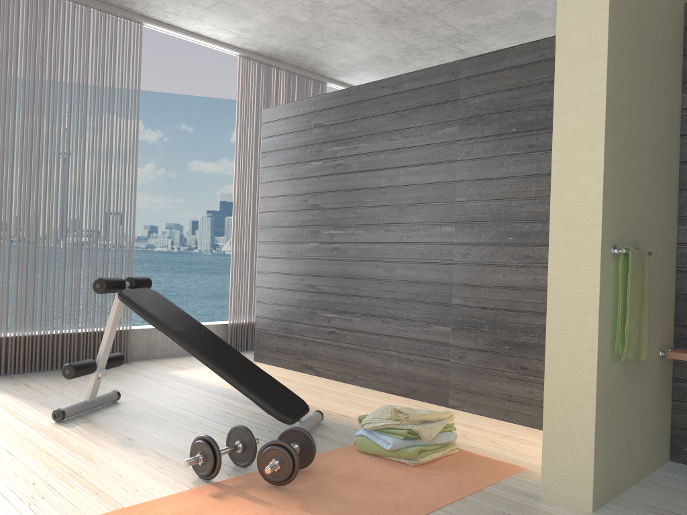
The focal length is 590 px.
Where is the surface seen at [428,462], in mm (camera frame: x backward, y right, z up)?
(-2630, 375, -906)

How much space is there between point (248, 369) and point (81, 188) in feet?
7.49

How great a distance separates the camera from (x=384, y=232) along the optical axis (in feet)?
13.3

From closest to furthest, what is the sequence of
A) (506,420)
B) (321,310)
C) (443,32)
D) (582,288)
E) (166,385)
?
(582,288) → (506,420) → (166,385) → (321,310) → (443,32)

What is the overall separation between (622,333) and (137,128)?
3.92 metres

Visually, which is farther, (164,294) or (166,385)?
(164,294)

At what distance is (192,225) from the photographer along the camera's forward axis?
33209 mm

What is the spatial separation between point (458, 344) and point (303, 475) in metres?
1.51

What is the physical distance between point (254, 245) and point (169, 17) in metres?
2.06

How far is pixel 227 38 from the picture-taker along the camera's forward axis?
5146 millimetres

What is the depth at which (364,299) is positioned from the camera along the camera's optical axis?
417 cm

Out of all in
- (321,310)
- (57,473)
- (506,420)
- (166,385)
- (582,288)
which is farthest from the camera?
(321,310)

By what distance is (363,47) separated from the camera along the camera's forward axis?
5.25 meters

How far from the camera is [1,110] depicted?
13.3 ft

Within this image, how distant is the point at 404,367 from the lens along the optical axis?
3.90m

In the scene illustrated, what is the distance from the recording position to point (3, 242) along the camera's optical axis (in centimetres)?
409

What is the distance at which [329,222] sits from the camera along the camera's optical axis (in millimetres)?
4440

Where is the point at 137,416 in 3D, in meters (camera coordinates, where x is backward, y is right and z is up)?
(-3.22, -1.12, -0.86)

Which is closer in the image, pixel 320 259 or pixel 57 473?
pixel 57 473

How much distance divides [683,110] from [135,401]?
3.30 meters

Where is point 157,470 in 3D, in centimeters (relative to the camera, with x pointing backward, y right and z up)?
(-242, -75, -87)

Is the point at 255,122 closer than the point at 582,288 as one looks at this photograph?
No

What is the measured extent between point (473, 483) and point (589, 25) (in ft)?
5.98
